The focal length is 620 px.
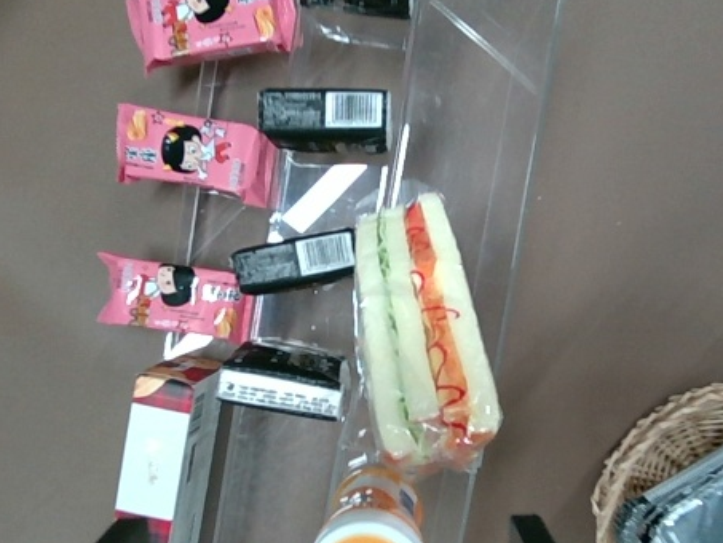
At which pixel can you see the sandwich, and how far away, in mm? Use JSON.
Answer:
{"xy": [426, 329], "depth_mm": 274}

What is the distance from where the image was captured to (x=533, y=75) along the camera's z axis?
0.474 m

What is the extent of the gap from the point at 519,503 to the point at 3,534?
445 mm

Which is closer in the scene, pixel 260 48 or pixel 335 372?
pixel 335 372

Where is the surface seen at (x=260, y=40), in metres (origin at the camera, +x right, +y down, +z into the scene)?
(-0.069, -0.159, 0.436)

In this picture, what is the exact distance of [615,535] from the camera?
0.421 metres

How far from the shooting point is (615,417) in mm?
475

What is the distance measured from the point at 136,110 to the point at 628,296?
391mm

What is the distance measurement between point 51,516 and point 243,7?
44.5 cm

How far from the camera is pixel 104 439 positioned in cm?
51.7

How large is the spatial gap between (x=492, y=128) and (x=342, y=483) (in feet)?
0.959

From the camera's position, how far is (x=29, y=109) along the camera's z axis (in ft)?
1.716

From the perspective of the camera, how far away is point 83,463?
51.9 cm

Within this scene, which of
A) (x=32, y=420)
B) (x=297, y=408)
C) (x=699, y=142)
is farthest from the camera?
(x=32, y=420)

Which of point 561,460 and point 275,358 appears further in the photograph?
point 561,460

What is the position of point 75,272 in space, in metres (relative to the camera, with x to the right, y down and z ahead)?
(-0.240, 0.001, 0.520)

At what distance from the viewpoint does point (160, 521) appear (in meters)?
0.394

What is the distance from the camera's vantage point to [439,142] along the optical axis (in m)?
0.486
